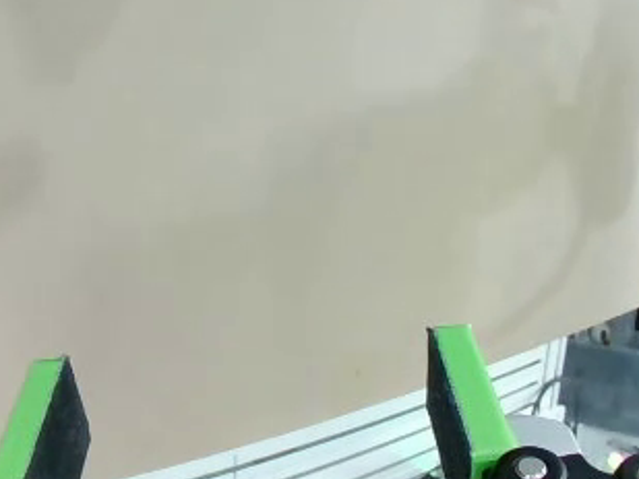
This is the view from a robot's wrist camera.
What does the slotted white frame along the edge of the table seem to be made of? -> Painted or coated metal
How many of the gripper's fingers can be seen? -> Two gripper fingers can be seen.
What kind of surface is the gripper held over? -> It is over a plain, beige surface that looks like a bare tabletop.
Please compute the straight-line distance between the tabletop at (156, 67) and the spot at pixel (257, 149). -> ~7.9 centimetres
